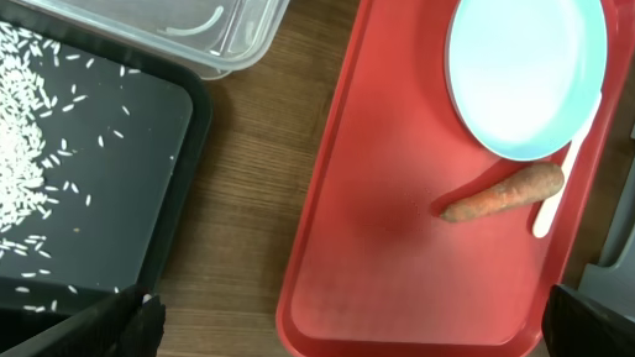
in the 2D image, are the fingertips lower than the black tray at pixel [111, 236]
Yes.
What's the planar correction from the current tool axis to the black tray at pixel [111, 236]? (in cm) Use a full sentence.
It's 15.5 cm to the left and 8.3 cm down in the gripper's frame.
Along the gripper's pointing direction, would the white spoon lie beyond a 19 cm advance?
yes
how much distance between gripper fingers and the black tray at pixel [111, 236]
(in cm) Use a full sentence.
The separation between the fingertips and the black tray at pixel [111, 236] measures 22.5 cm.
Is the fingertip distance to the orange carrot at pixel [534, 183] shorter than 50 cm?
yes
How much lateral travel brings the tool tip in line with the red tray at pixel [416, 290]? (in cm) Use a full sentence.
To line the gripper up with the red tray at pixel [416, 290], it needs to move 5.8 cm to the right.
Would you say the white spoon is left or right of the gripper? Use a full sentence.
To line up with the white spoon, the gripper must shift right.
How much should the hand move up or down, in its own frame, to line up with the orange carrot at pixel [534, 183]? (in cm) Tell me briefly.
Go 10.0 cm down.
